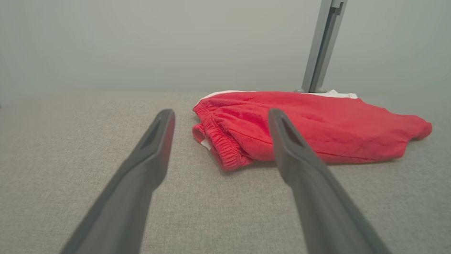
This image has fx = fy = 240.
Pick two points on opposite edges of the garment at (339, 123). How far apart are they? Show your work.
Physical size ≈ 31.9 cm
Endpoints: (192, 133), (422, 118)
Size in the image = √((422 − 192)² + (133 − 118)²) = 230 px
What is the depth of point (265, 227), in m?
0.198
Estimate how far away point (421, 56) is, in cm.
71.9
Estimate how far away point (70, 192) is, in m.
0.222
